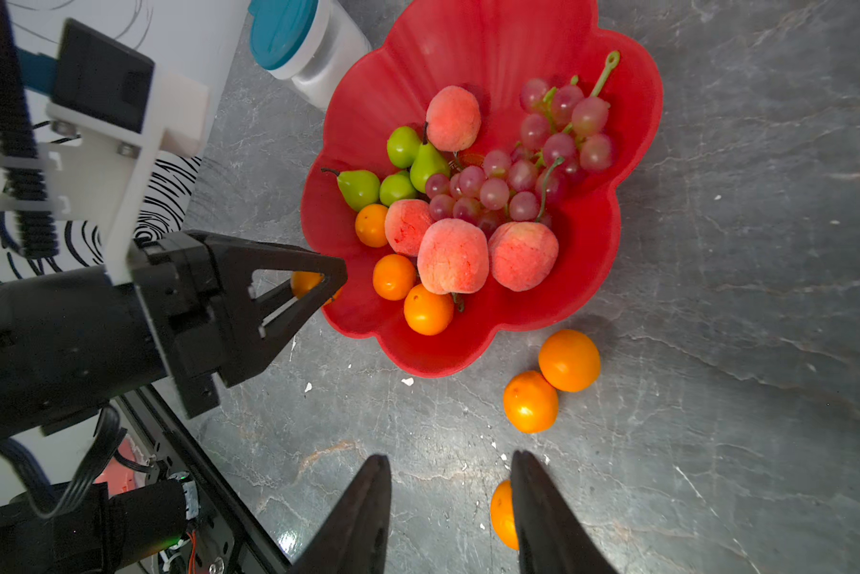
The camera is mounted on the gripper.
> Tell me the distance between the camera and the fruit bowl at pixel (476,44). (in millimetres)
About 237 millimeters.
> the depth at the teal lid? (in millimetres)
Roughly 270 millimeters from the viewpoint.
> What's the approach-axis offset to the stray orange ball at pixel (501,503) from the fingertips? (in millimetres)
The stray orange ball at pixel (501,503) is 48 millimeters ahead.
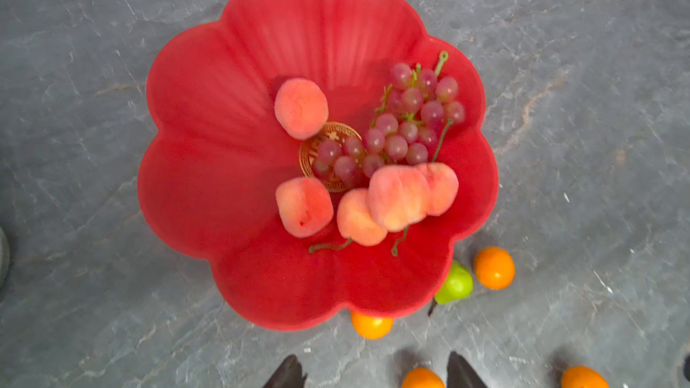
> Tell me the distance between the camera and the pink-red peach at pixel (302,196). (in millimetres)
About 208 millimeters.
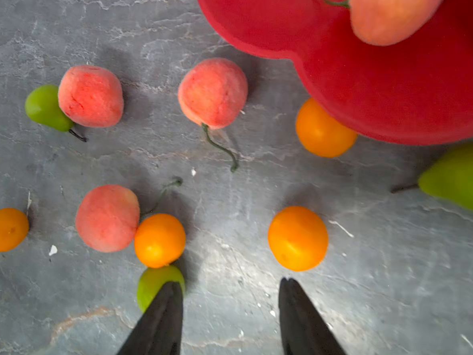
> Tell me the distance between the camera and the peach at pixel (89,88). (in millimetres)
About 178 millimeters.
